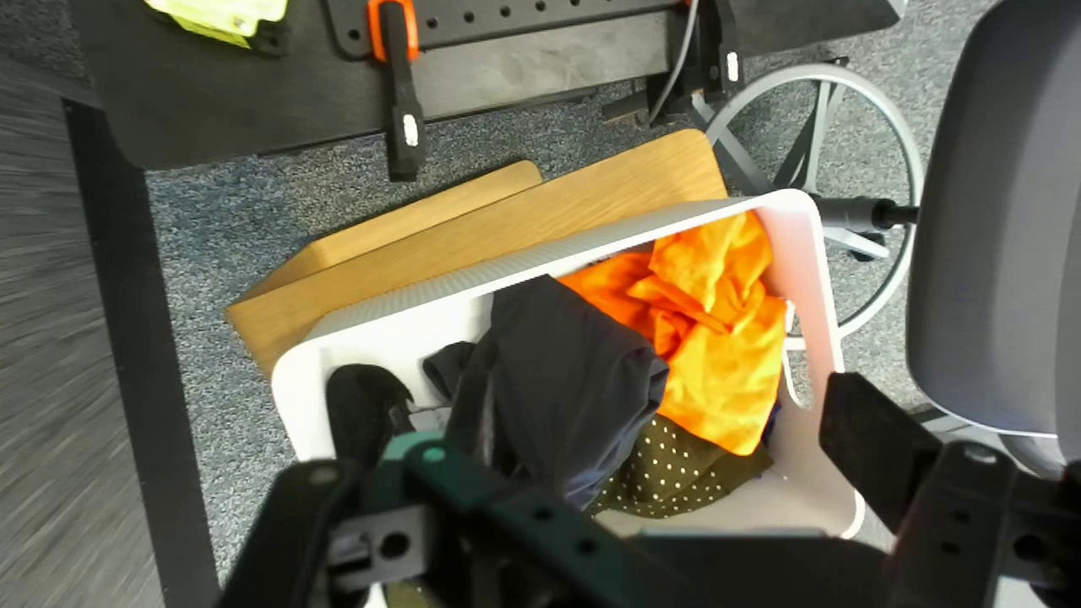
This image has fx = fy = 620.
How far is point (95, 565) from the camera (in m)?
0.746
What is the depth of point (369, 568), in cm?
11.1
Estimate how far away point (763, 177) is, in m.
1.200
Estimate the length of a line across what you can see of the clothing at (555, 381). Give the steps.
Physical size ≈ 12.9 cm
Endpoints: (502, 437), (614, 321)
Size in the image = √((614 − 502)² + (437 − 321)²) = 161 px
